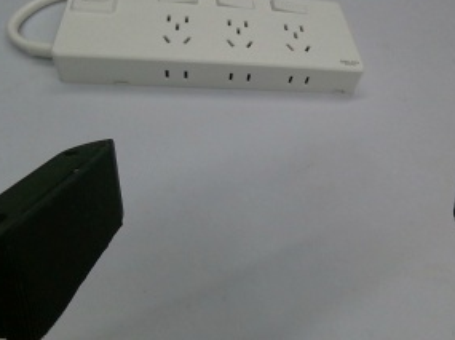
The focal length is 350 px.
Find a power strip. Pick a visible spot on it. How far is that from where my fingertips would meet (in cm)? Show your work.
Where the fingertips would meet: at (296, 154), depth ≈ 11.2 cm
Power strip: at (146, 34), depth ≈ 23.6 cm
Ahead = object depth - fingertip depth = 23.6 - 11.2 = 12.4 cm
Right of the fingertips ≈ -9.1 cm
Down from the fingertips ≈ -8.0 cm
Distance = sqrt(ahead^2 + right^2 + down^2) = sqrt(12.4^2 + (-9.1)^2 + (-8.0)^2) = 17.3 cm
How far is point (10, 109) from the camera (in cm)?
21.2
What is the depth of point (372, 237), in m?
0.21
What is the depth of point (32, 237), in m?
0.06
